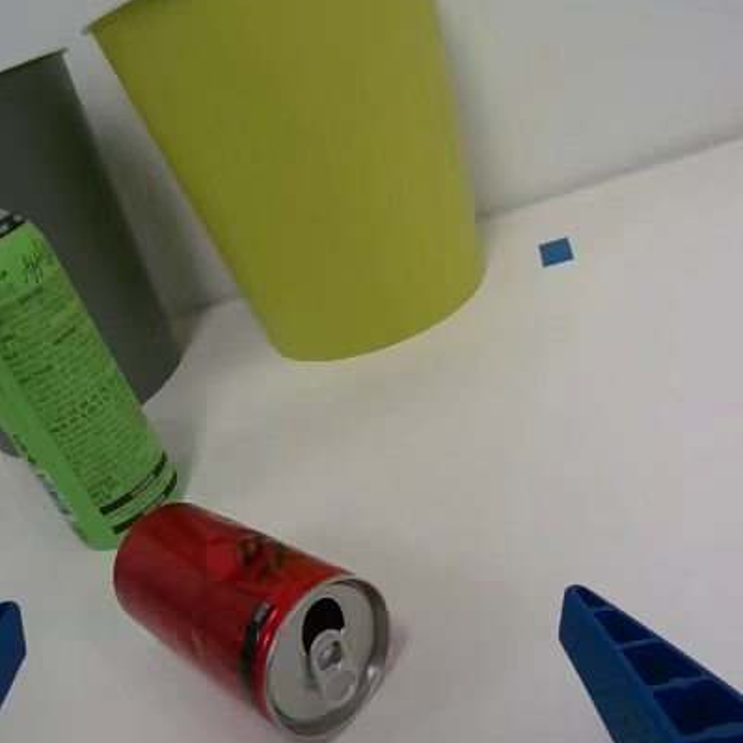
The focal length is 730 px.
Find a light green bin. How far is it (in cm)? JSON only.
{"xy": [317, 127], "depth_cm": 38.3}
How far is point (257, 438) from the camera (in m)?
0.422
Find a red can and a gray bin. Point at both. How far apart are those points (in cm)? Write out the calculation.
Red can: at (248, 611), depth ≈ 22.5 cm
Gray bin: at (69, 179), depth ≈ 46.0 cm
Gap across the image ≈ 24.2 cm
Depth gap = 46.0 − 22.5 = 23.5 cm
Total distance = √(gap across the image² + depth gap²) = √(24.2² + 23.5²) = 33.7 cm
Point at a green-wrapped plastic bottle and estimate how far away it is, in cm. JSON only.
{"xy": [27, 356], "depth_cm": 32.6}
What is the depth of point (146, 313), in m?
0.533
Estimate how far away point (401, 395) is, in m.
0.400
